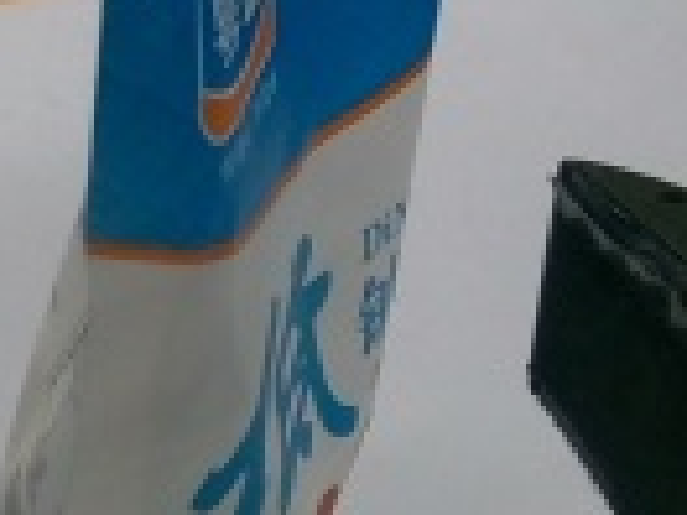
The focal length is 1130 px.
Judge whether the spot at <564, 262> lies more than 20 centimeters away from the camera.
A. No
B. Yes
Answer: A. No
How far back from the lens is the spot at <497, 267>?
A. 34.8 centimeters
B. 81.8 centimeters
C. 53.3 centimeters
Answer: A. 34.8 centimeters
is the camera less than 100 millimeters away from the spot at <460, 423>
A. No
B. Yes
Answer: A. No
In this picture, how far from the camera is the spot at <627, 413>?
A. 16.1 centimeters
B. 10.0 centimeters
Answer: B. 10.0 centimeters
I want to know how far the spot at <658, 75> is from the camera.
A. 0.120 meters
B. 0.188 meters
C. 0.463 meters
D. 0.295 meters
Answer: C. 0.463 meters
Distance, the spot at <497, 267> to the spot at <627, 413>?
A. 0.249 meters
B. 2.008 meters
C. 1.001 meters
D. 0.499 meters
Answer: A. 0.249 meters
